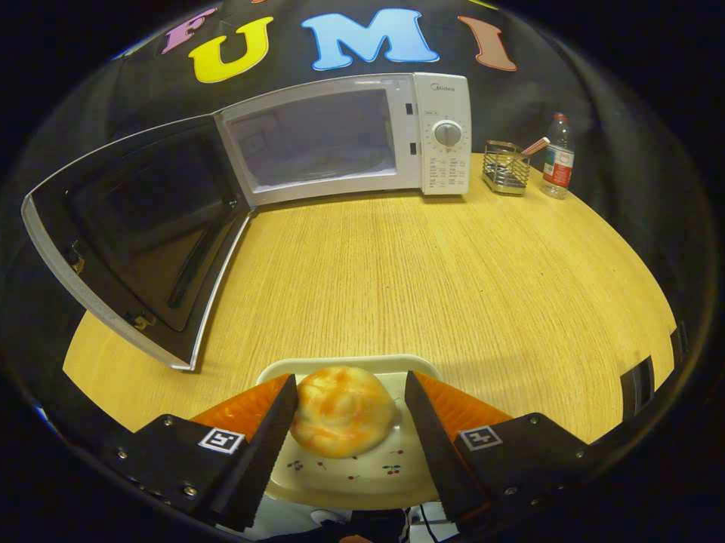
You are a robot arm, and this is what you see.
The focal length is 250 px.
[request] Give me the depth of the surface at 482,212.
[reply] Roughly 34.3 cm
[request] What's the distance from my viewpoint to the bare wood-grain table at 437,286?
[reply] Roughly 25.1 cm
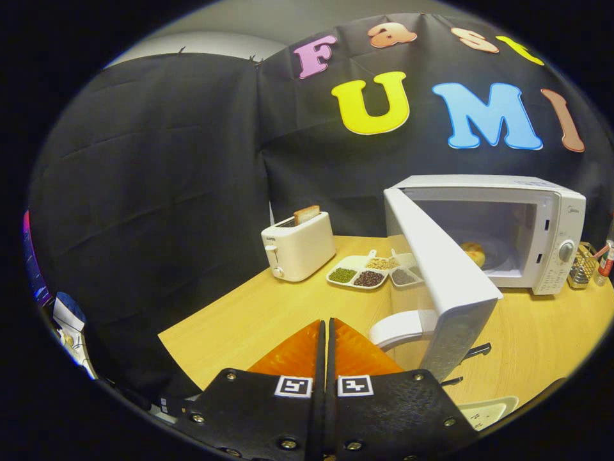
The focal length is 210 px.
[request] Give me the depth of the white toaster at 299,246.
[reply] Roughly 52.0 cm
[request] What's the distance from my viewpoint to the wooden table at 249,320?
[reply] Roughly 41.9 cm
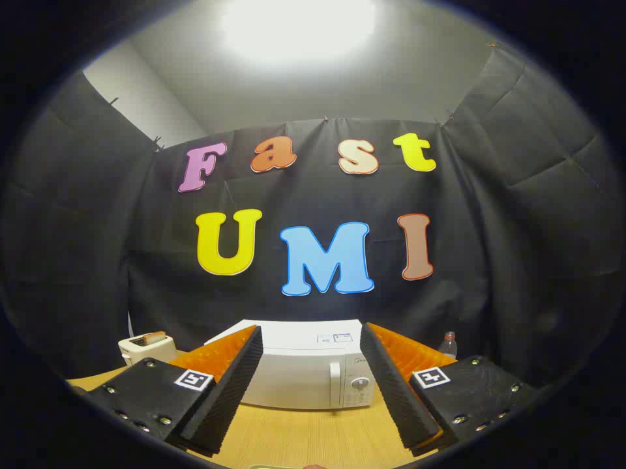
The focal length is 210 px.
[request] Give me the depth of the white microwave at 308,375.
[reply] Roughly 35.5 cm
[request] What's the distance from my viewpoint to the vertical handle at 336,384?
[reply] Roughly 34.5 cm
